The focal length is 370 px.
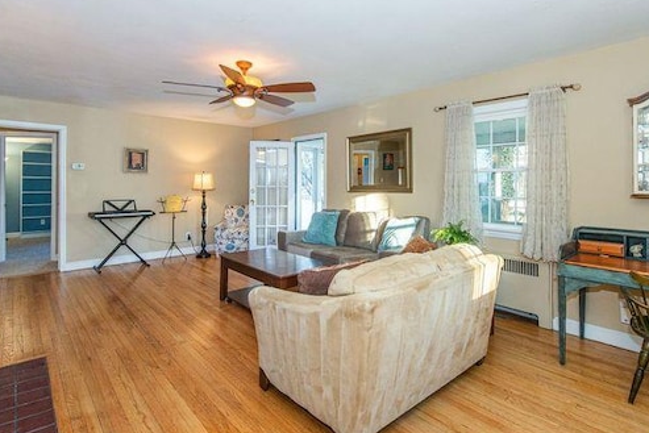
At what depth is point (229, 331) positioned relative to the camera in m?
3.25

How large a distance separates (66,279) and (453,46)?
5.32 metres

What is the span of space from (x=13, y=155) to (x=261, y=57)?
7.70 m

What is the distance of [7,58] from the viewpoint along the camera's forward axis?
3.24 metres

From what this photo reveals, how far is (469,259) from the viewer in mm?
2381

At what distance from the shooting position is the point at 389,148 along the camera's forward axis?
15.4ft

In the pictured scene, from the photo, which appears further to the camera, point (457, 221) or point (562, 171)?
point (457, 221)

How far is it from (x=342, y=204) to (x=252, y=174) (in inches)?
64.6

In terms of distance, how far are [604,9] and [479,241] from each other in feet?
7.05

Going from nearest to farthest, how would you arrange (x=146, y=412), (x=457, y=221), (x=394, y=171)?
(x=146, y=412)
(x=457, y=221)
(x=394, y=171)

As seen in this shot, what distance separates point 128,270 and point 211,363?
3.33 meters

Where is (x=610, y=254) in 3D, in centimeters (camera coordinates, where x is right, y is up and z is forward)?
(223, -29, 289)

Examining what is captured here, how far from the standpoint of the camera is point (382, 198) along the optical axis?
4.86 m

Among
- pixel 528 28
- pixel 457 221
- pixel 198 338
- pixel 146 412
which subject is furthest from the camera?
pixel 457 221

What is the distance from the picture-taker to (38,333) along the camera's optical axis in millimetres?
3171

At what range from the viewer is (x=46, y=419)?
208 centimetres

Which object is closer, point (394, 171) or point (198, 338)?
point (198, 338)

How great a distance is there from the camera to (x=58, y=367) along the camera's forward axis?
261cm

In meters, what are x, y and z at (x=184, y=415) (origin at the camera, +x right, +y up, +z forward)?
(-0.78, -1.11, 2.12)

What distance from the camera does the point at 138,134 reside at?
19.0ft

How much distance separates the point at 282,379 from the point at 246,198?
17.6 ft

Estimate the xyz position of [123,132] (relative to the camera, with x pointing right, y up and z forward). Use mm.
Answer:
(-3131, 1319, 5633)

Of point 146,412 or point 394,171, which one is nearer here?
point 146,412
